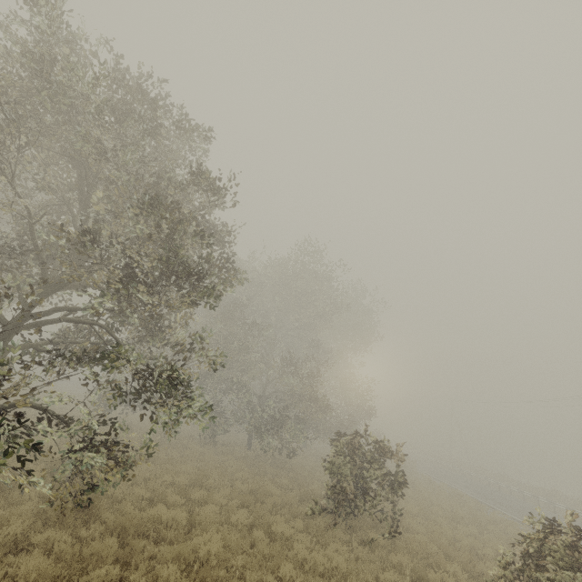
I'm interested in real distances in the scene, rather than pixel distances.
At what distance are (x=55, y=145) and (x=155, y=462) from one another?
1356cm

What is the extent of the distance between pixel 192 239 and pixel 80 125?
13.4 feet

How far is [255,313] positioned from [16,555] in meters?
17.8

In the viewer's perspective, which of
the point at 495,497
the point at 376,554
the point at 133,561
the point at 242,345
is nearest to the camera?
the point at 133,561

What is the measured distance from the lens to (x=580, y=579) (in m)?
5.91

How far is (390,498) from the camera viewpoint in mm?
11141

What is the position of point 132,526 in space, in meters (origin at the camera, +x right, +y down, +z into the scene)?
(-3.83, 5.67, 7.02)

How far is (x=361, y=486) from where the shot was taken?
35.9 ft

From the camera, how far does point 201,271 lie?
682 centimetres

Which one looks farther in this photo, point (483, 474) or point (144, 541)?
point (483, 474)

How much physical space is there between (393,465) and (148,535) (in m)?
32.2

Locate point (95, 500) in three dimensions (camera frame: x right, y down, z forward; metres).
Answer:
(-5.16, 5.54, 7.69)

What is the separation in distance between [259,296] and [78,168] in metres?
16.6

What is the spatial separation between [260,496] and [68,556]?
24.5 ft

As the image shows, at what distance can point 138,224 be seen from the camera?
6246 millimetres

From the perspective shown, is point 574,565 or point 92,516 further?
point 92,516

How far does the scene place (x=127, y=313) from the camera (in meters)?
7.43

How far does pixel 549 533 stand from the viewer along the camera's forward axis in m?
6.88

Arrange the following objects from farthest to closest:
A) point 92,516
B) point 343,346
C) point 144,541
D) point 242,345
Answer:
point 343,346 → point 242,345 → point 92,516 → point 144,541

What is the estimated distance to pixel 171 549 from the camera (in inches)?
253

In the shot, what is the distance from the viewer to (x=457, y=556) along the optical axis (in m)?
10.1

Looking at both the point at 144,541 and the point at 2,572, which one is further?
the point at 144,541
